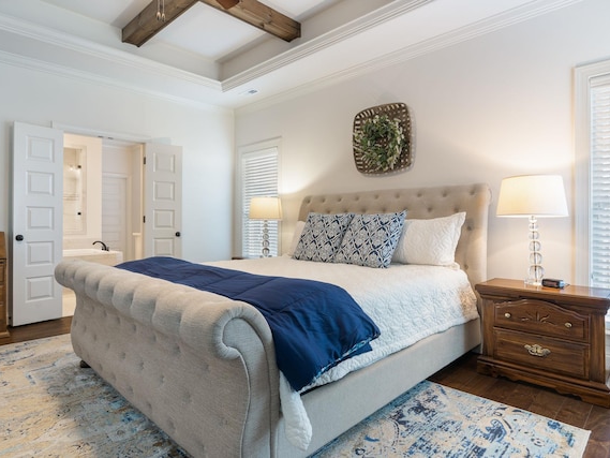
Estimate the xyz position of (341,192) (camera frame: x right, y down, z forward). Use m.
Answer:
(0.42, -0.41, 4.17)

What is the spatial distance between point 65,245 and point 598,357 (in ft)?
23.9

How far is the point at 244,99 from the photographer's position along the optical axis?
16.9ft

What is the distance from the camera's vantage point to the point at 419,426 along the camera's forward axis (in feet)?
6.22

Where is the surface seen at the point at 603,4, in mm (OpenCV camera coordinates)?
(2041, -1533, 2480)

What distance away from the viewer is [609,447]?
5.52 feet

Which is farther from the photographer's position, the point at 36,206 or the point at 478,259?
the point at 36,206

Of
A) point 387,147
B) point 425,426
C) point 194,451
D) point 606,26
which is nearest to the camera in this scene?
point 194,451

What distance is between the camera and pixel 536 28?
2.77m

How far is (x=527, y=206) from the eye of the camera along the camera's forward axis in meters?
2.34

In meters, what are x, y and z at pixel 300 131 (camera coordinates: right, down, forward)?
(-0.05, -1.22, 4.65)

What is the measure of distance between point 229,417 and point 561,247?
261 cm

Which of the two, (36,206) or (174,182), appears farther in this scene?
(174,182)

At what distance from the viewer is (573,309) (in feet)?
7.12

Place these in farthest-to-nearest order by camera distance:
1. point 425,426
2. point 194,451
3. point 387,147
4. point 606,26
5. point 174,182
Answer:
point 174,182
point 387,147
point 606,26
point 425,426
point 194,451

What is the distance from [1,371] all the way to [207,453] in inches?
86.1

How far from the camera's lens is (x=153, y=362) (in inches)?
69.2

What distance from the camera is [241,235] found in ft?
18.4

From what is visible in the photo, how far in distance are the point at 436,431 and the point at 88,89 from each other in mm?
4827

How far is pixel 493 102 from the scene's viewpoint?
3014mm

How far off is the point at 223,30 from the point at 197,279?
3.10 metres

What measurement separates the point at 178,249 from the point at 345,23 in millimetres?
3481

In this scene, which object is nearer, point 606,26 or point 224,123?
point 606,26
